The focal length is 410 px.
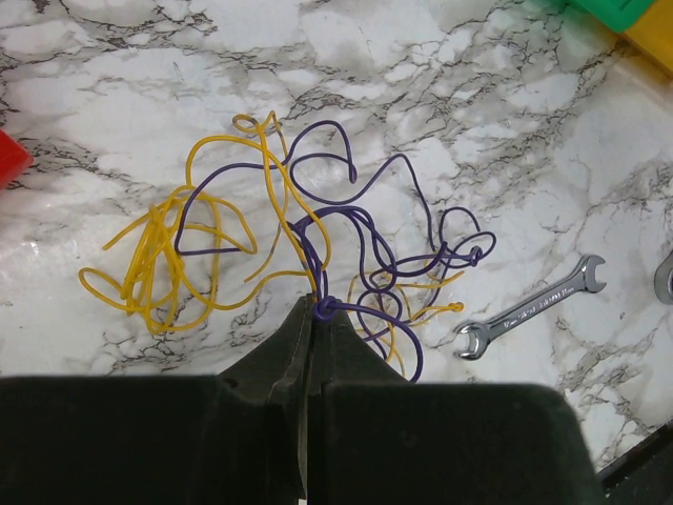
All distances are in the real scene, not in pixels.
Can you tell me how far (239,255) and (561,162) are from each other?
0.24 meters

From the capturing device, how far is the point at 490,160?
10.91 inches

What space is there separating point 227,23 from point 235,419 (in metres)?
0.23

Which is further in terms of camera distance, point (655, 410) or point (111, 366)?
point (655, 410)

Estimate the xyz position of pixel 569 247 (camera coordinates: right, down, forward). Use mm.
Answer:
(172, -7, 306)

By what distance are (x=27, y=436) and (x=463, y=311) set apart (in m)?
0.26

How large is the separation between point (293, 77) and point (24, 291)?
0.544ft

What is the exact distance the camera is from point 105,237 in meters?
0.19

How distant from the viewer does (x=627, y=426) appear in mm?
328

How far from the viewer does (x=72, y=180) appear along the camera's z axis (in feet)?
0.60

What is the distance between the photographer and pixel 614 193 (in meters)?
0.33

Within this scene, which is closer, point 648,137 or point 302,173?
point 302,173

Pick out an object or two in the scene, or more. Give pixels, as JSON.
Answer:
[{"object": "purple cable", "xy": [369, 225]}, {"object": "yellow cable", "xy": [167, 263]}]

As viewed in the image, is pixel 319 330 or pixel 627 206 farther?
pixel 627 206

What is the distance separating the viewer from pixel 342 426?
3.2 cm

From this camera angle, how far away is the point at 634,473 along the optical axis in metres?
0.33

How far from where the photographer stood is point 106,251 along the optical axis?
0.616 feet

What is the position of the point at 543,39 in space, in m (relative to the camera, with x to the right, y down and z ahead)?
(0.150, -0.160, 0.299)
